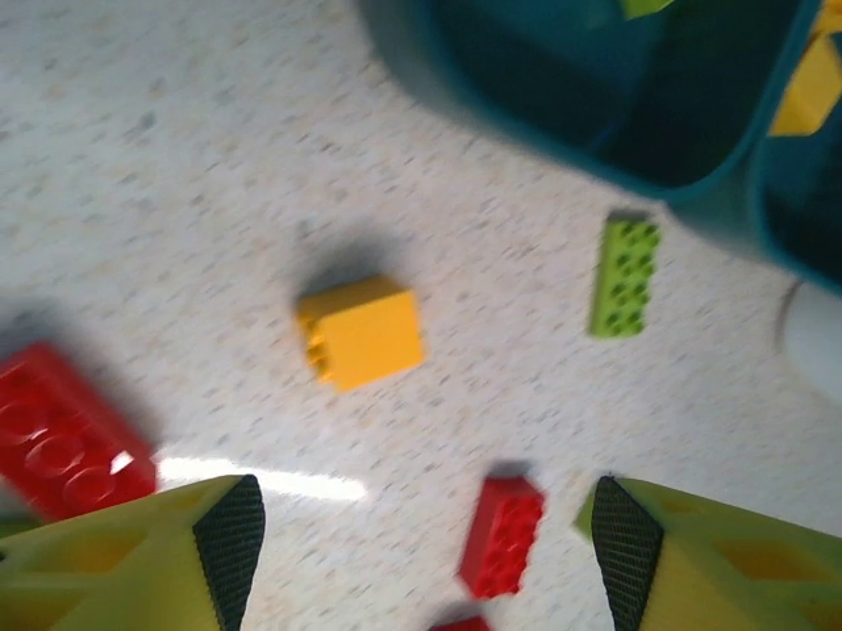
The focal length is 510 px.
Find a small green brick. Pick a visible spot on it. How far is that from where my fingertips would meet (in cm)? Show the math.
Where the fingertips would meet: at (427, 502), depth ≈ 9.3 cm
Small green brick: at (629, 242), depth ≈ 26.6 cm
Forward = object depth - fingertip depth = 26.6 - 9.3 = 17.3 cm
Right of the fingertips ≈ 10.7 cm
Down from the fingertips ≈ -7.2 cm
Total distance = sqrt(forward^2 + right^2 + down^2) = sqrt(17.3^2 + 10.7^2 + (-7.2)^2) = 21.6 cm
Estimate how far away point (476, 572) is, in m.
0.275
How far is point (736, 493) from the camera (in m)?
0.403
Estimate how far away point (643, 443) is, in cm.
33.4
